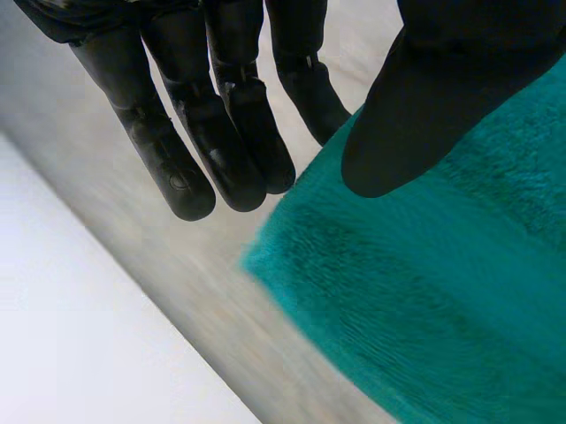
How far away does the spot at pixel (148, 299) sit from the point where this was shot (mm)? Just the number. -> 658
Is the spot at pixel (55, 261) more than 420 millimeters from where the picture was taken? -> Yep
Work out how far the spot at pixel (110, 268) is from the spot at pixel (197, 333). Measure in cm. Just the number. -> 22.1
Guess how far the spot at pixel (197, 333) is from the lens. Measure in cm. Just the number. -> 62.5
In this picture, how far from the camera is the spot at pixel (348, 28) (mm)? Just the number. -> 541
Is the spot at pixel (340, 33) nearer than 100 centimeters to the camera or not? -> Yep
